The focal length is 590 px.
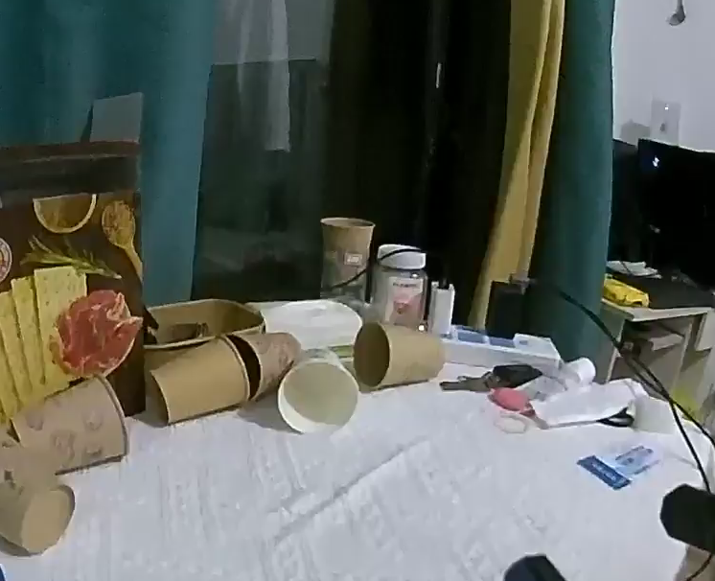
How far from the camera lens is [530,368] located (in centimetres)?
72.7

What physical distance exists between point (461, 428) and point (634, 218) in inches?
62.07

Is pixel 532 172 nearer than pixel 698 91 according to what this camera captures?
Yes

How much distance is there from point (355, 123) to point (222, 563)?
1.21 m

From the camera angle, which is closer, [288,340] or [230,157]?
[288,340]

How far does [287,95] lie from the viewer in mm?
1481

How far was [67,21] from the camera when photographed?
1.636 ft

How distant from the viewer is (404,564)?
37.9 cm

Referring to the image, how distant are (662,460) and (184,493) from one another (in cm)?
49.4

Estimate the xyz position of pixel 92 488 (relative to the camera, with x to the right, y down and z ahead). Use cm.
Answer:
(-20.7, 15.3, 41.0)

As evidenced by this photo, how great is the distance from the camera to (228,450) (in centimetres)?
49.4

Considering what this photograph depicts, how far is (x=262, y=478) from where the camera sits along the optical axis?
18.11 inches

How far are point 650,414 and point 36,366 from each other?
2.144ft

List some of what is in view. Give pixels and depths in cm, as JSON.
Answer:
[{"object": "white-lined cup", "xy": [315, 393], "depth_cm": 54.3}, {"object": "upright cup", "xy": [347, 253], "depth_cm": 81.9}, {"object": "jar", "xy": [401, 284], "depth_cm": 80.4}, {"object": "white tablecloth", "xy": [259, 580], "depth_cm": 34.4}]

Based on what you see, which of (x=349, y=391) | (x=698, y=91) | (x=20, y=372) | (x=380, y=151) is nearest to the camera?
(x=20, y=372)

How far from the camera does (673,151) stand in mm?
1833

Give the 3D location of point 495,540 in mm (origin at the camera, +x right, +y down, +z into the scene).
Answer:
(112, 185, 415)

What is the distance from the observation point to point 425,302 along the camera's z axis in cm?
81.6
